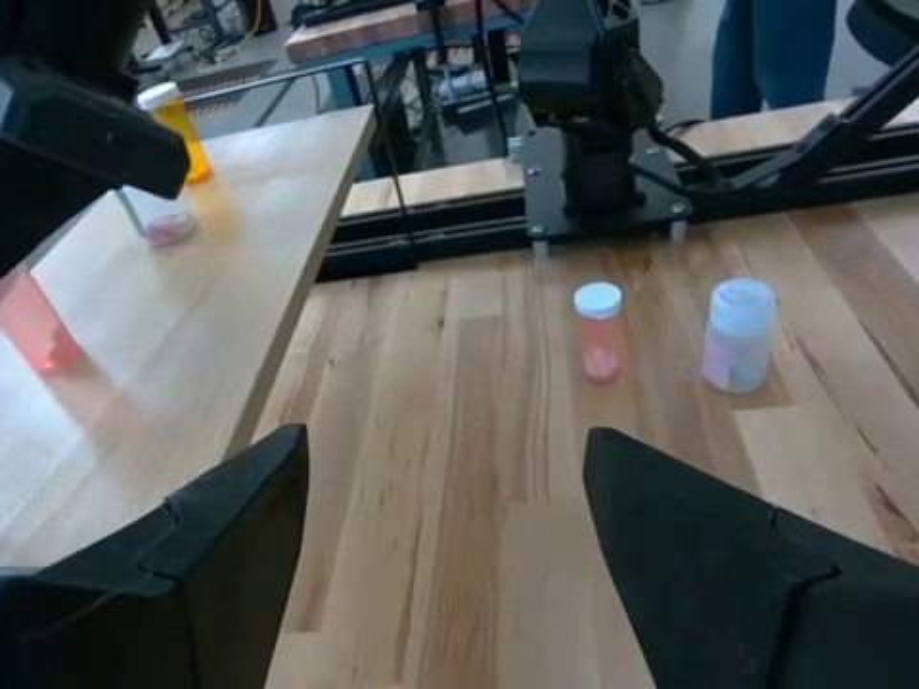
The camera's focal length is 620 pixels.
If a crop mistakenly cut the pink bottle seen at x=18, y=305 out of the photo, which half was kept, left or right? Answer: Right
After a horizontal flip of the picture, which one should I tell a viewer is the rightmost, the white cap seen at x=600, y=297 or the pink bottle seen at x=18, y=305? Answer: The pink bottle
